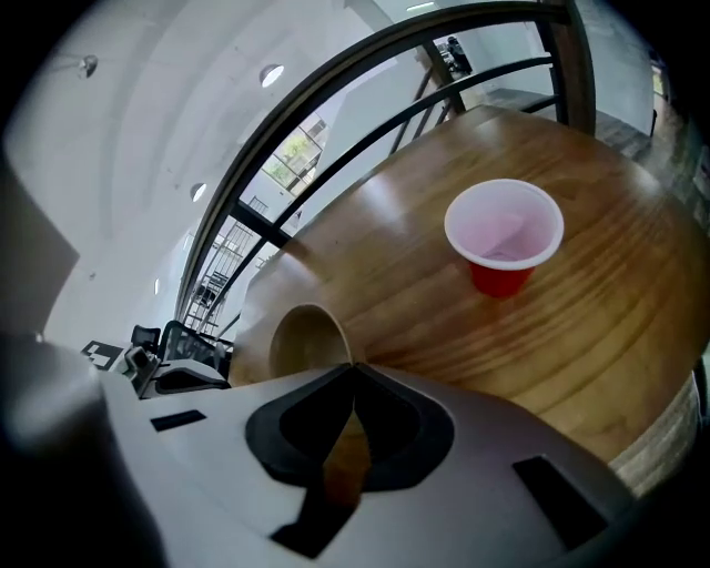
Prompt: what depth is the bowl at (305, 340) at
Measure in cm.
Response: 15.9 cm.

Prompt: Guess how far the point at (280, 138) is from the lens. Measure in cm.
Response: 33.6 cm.

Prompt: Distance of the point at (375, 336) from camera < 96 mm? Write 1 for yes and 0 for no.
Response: 0

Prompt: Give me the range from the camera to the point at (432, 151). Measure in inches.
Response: 12.4 in.

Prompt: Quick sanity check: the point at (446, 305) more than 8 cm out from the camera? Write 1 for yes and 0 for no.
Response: 1

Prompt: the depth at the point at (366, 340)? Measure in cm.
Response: 21.5 cm.

